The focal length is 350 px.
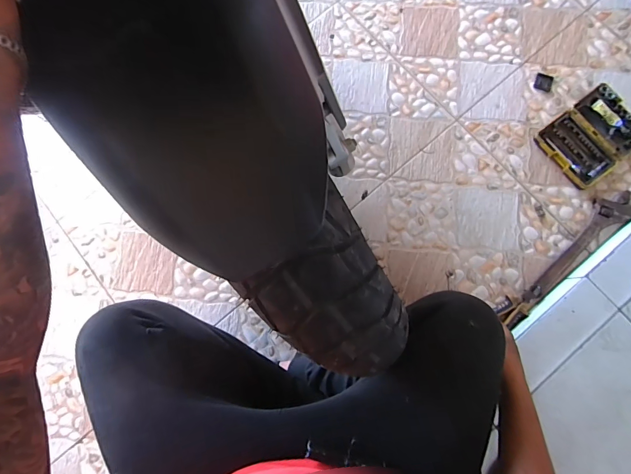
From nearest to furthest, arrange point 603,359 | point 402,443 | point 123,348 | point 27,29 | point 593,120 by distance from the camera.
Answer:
point 27,29 → point 402,443 → point 123,348 → point 603,359 → point 593,120

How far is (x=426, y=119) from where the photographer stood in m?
0.764

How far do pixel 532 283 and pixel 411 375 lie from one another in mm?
389

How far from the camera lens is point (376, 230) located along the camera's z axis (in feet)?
2.412

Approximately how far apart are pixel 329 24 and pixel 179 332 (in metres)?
0.734

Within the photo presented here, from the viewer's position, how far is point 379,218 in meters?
0.738

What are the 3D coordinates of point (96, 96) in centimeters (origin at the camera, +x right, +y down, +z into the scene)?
(-13.0, -8.5, 22.7)

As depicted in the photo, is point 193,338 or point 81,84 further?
point 193,338

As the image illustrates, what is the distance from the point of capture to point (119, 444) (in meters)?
0.475

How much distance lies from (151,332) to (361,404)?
11.72 inches

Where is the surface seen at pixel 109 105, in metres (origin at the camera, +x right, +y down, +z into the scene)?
(-0.122, -0.079, 0.227)

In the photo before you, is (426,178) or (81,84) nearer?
(81,84)

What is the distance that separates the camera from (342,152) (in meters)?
0.469

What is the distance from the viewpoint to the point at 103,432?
0.490 meters

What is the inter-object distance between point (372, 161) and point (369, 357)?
528 millimetres

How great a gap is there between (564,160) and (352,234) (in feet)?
2.204

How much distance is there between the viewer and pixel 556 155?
0.701 metres

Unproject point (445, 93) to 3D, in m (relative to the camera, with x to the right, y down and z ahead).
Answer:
(0.294, -0.320, 0.767)

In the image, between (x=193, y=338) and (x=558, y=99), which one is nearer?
(x=193, y=338)

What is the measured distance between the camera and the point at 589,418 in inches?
21.63

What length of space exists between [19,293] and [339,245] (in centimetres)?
20.6

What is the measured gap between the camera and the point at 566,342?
579mm

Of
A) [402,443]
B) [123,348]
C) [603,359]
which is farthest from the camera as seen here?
[603,359]
